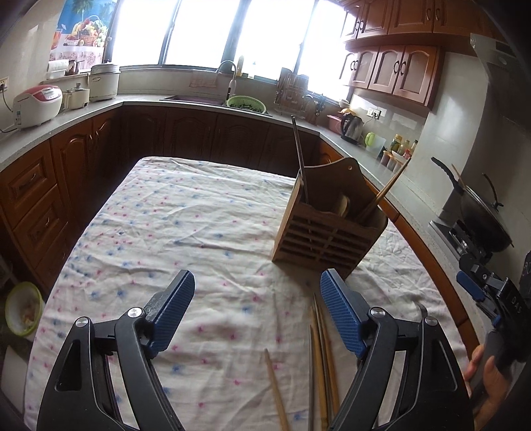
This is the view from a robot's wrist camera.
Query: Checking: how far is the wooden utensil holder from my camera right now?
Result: 29 cm
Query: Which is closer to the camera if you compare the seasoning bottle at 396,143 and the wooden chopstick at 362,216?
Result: the wooden chopstick
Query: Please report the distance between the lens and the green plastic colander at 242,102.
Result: 144 cm
